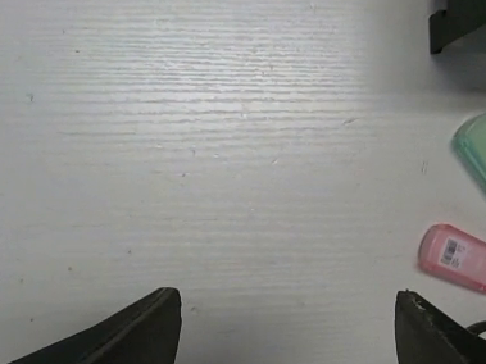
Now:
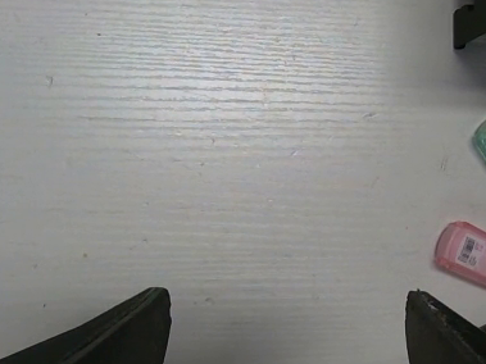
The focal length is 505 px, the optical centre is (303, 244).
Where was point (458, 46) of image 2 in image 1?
[434, 51]
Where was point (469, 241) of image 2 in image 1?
[452, 243]
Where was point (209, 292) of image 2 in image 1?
[195, 302]
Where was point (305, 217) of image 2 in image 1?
[288, 224]
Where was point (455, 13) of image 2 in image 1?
[430, 18]
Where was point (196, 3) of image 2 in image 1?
[173, 17]
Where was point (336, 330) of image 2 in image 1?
[323, 335]
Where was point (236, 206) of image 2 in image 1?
[219, 216]
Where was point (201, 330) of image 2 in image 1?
[188, 339]
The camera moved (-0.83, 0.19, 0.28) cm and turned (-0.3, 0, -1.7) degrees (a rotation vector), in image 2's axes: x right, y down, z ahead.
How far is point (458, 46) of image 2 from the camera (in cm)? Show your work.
Same point in image 1: (434, 51)
Lens distortion: small
With the camera's turn undone = (434, 51) rotated by (0.3, 0, 1.7) degrees = (440, 52)
Disparity in x = 440 - 458 = -18 px
Pixels from centre = 440 - 303 = 137 px
Depth = (focal length × move right - pixels from centre × move ahead) / disparity = (505 × (-0.83) - 137 × 0.28) / (-18) = (-419.15 - 38.36) / (-18) = -457.51 / (-18) = 25.4 cm
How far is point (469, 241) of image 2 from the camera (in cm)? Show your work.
Same point in image 1: (452, 243)
Lens distortion: small
With the camera's turn undone = (452, 243) rotated by (0.3, 0, 1.7) degrees = (452, 245)
Disparity in x = 452 - 469 = -17 px
Pixels from centre = 452 - 303 = 149 px
Depth = (focal length × move right - pixels from centre × move ahead) / disparity = (505 × (-0.83) - 149 × 0.28) / (-17) = (-419.15 - 41.72) / (-17) = -460.87 / (-17) = 27.1 cm
